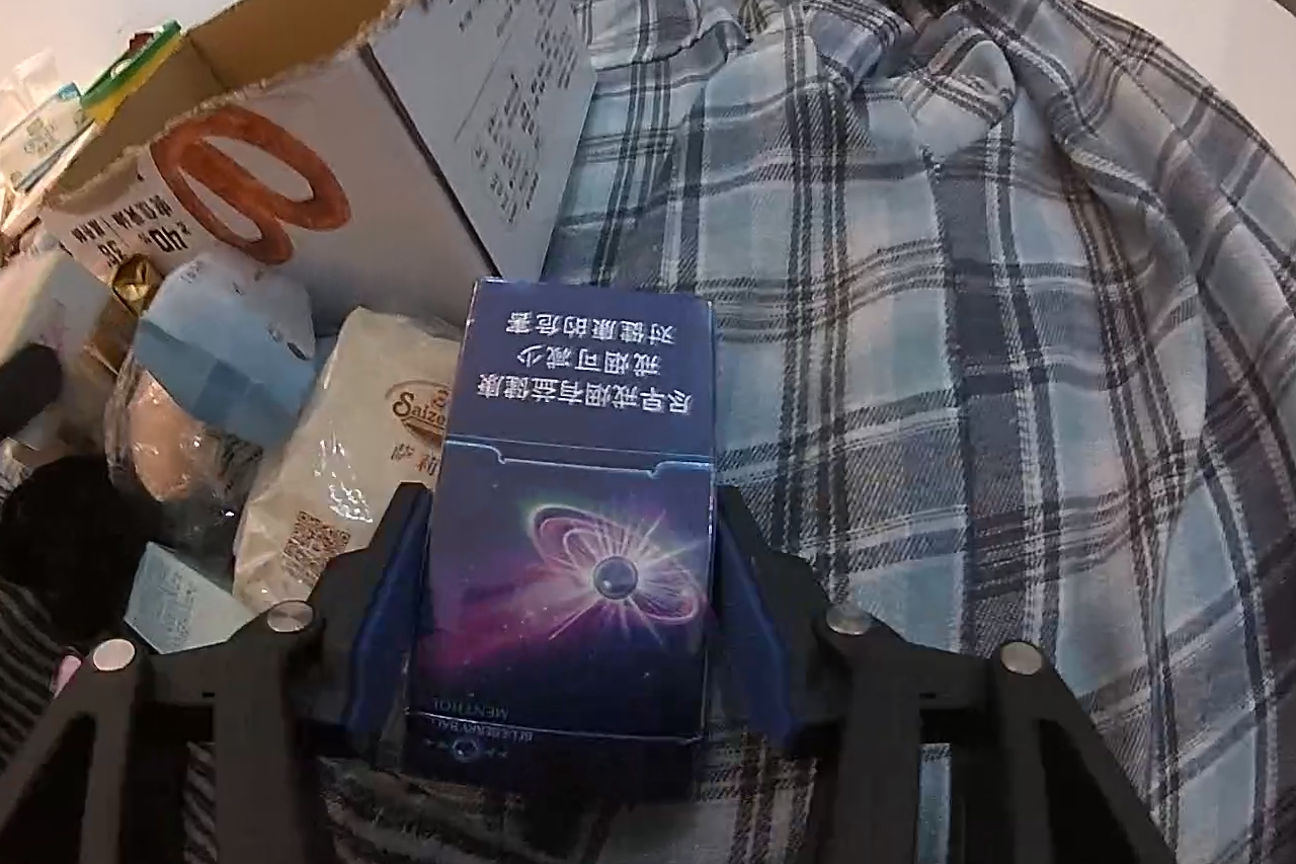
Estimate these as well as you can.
The plaid cloth at (1049, 381) lies, in relation to the dark blue cigarette carton at (571, 537), on the right side of it in the image.
Which way the cardboard box at (374, 126) moves to reach the plaid cloth at (1049, 381), left or right in the image: right.
Toward the cardboard box at (374, 126), the plaid cloth at (1049, 381) must move in the image in this vertical direction: up.
